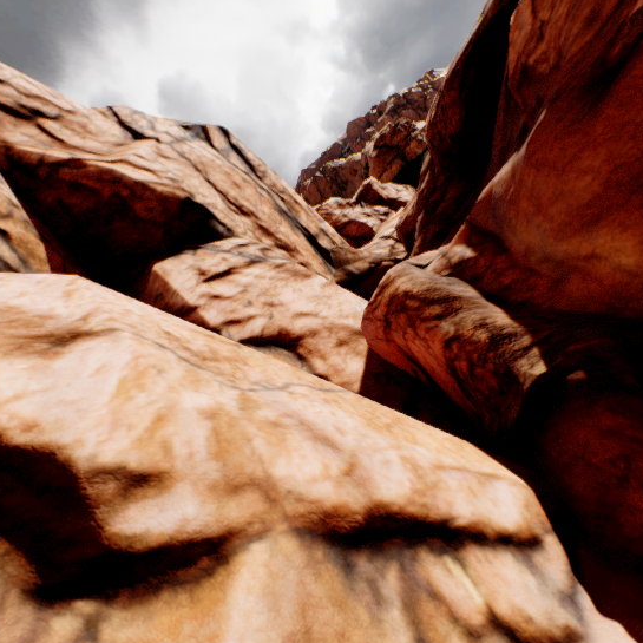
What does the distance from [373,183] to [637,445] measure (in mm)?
38472

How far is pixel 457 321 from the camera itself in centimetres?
596

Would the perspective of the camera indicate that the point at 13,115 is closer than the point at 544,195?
No

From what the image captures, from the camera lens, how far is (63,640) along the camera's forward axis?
2074mm

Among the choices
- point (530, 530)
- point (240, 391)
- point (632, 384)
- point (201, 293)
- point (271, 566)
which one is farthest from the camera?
point (201, 293)

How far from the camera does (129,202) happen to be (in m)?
12.3

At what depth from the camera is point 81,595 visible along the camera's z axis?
2.42 m

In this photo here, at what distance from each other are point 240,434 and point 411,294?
172 inches

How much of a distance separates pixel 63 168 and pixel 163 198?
3.01 meters

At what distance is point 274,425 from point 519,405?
304 cm

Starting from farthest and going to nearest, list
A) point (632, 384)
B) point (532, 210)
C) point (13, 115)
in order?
point (13, 115) > point (532, 210) > point (632, 384)

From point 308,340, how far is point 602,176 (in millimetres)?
6578

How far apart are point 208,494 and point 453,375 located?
14.4ft

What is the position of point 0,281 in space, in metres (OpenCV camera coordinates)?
(-4.70, -0.58, 5.63)

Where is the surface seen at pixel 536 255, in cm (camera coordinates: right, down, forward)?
(318, -97, 557)

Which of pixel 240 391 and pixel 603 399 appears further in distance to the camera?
pixel 240 391

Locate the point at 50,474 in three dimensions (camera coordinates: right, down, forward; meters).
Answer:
(-2.26, 1.28, 3.13)

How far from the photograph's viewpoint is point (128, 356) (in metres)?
4.49

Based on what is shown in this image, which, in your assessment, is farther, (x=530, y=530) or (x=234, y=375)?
(x=234, y=375)

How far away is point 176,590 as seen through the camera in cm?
253

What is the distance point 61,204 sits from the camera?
12.0 meters

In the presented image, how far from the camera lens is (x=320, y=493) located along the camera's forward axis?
10.8 ft

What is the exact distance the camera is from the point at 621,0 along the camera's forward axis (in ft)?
14.5
